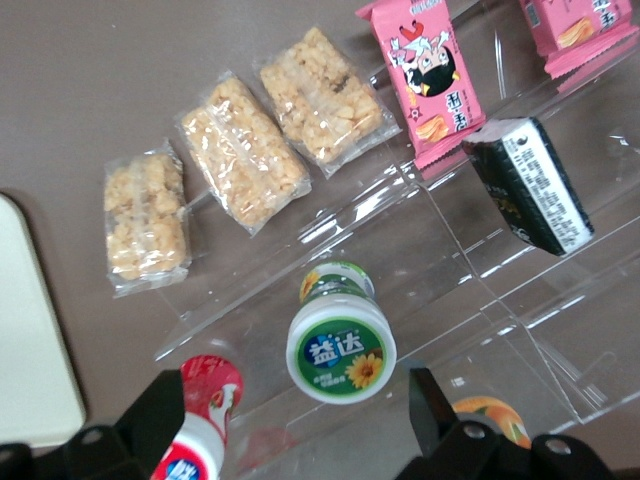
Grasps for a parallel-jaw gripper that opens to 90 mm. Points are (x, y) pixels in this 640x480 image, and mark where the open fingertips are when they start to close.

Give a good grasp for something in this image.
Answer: [[454, 160], [581, 201]]

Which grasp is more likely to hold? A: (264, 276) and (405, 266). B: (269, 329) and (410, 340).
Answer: B

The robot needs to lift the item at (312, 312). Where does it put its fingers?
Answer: [[274, 331], [407, 329]]

